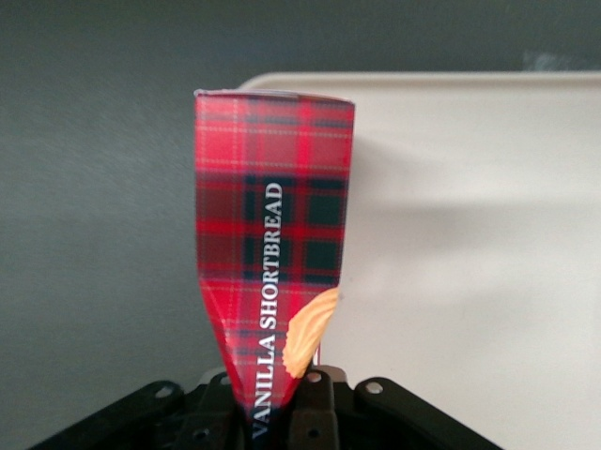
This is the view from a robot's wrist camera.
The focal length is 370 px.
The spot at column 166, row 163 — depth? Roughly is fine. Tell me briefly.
21 cm from the camera.
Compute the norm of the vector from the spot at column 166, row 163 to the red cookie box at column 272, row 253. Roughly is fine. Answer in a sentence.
It comes to 14 cm.
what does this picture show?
a black gripper is holding a red tartan box of vanilla shortbread, with a pale tray-like surface beside it.
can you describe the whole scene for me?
a black gripper at the bottom of the view is holding a plaid box labelled vanilla shortbread, with a picture of a biscuit on it. to the right is a pale, off-white tray or bin with rounded corners, and the rest of the background is a plain dark grey surface.
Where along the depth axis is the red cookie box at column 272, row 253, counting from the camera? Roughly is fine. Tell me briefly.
Maybe 9 cm.
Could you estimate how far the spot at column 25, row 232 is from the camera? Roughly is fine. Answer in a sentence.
I'd say 21 cm.
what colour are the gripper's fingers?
black
